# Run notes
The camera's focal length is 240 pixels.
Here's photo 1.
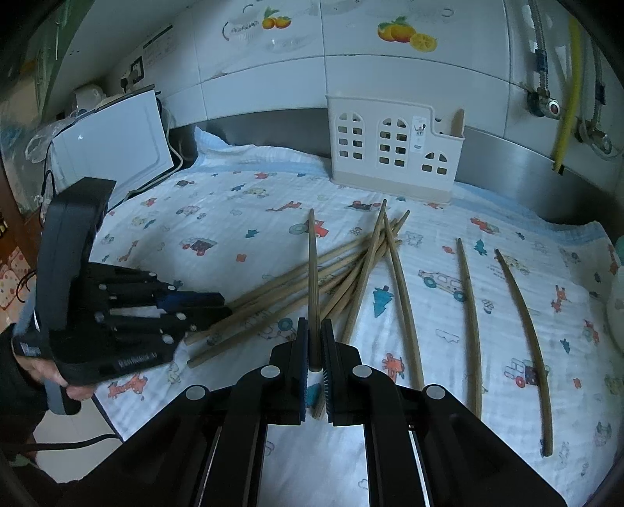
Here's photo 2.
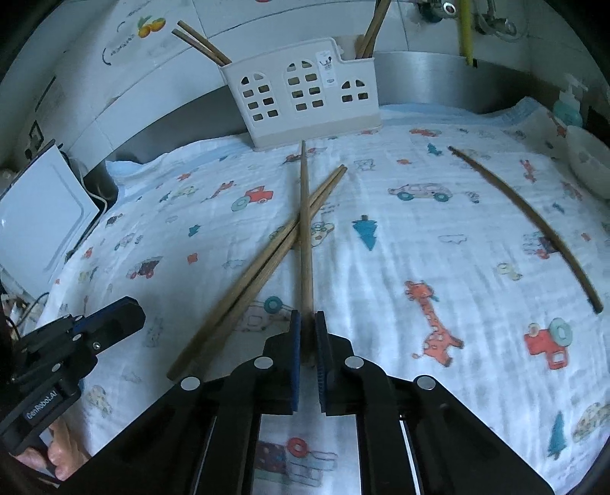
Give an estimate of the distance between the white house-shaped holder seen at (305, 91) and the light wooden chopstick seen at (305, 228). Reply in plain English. Around 7.9 inches, point to point.
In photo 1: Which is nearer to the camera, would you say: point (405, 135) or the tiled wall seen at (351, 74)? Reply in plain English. It looks like point (405, 135) is nearer.
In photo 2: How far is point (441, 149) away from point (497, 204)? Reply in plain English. Roughly 4.2 inches in a straight line.
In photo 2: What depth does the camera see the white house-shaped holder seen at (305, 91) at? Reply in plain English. 9.5 inches, roughly.
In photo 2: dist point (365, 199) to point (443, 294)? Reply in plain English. It's about 4.0 inches.
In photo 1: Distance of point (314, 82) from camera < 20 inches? yes
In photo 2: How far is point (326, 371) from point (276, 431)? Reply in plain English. Straight line: 2.1 inches.
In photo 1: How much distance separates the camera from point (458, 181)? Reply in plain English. About 13.6 inches.
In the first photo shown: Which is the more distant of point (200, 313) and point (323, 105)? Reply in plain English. Looks like point (323, 105).
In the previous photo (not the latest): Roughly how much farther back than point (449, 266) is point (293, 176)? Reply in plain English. My estimate is 7.2 inches.
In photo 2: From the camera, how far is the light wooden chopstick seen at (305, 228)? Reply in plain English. Approximately 6.8 inches.
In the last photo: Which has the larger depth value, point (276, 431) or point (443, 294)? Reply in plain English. Point (443, 294), it's more distant.
